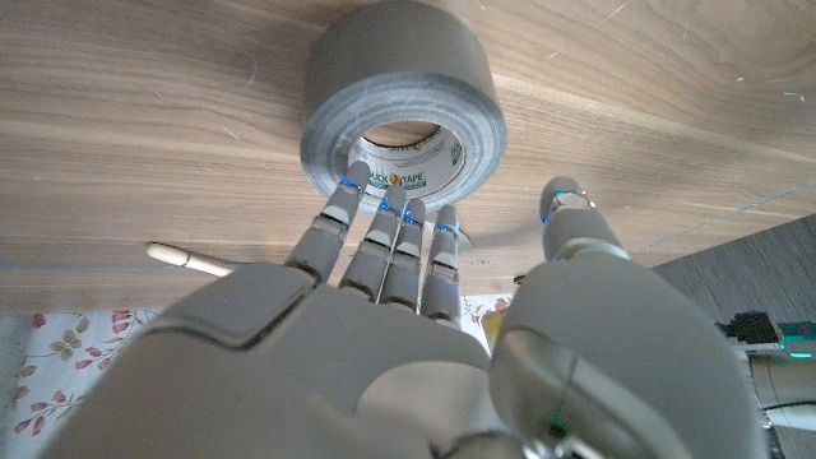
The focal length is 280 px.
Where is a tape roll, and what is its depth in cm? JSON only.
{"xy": [398, 64], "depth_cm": 12.9}
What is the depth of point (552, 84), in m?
0.21
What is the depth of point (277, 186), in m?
0.28
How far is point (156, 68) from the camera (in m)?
0.16
